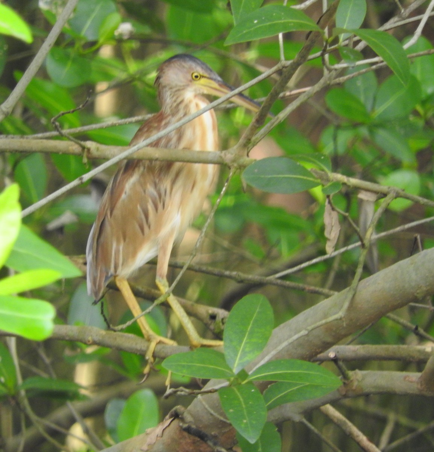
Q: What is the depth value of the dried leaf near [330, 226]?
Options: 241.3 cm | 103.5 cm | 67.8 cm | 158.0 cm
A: 67.8 cm
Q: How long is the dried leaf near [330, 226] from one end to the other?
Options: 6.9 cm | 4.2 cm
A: 4.2 cm
